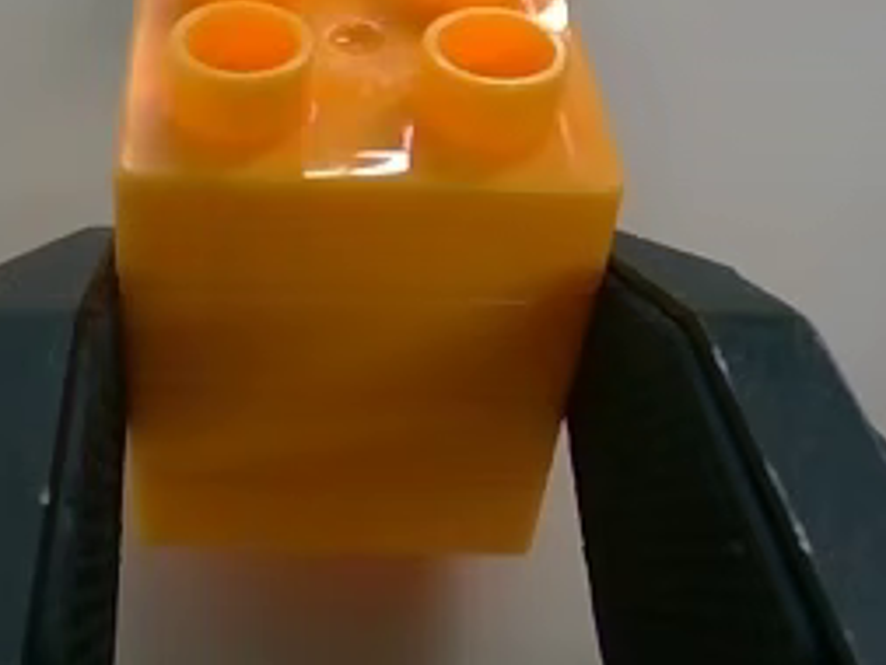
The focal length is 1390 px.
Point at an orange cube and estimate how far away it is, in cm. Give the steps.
Position in the image: (365, 173)
Edge pixels: (115, 213), (612, 228)
Size in the image = √((612 − 115)² + (228 − 213)²) = 497 px
True size ≈ 3.1 cm
Distance = focal length × true size / size in the image = 1390 × 3.1 / 497 = 8.7 cm
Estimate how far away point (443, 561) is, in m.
0.099
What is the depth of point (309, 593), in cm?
9.8
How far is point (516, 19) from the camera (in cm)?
8.8
